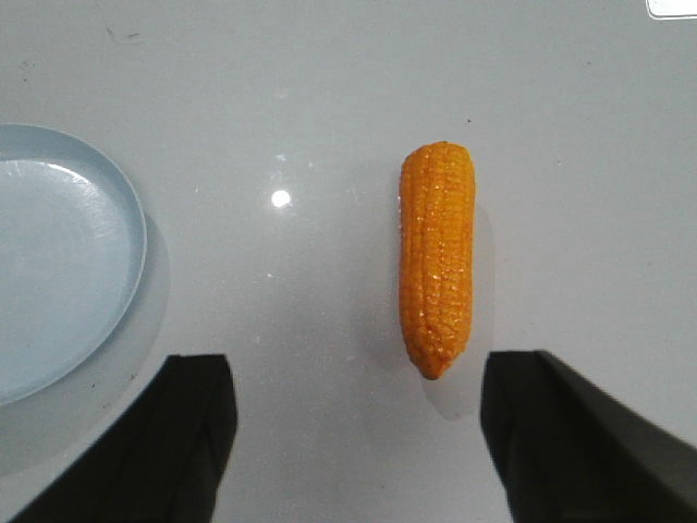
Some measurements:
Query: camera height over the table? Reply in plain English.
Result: The camera is 30.5 centimeters above the table.
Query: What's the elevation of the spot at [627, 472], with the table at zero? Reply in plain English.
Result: The spot at [627, 472] is 22.3 centimeters above the table.
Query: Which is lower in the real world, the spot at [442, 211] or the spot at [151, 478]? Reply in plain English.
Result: Of the spot at [442, 211] and the spot at [151, 478], the spot at [442, 211] is lower.
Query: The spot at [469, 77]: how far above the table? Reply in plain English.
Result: Relative to the table, the height of the spot at [469, 77] is 0.0 centimeters.
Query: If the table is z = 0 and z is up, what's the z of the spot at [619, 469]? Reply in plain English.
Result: The spot at [619, 469] is 22.1 centimeters above the table.
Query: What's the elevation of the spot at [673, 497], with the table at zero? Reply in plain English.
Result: The spot at [673, 497] is 22.9 centimeters above the table.
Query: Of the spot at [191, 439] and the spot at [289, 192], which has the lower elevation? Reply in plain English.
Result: The one that's lower is the spot at [289, 192].
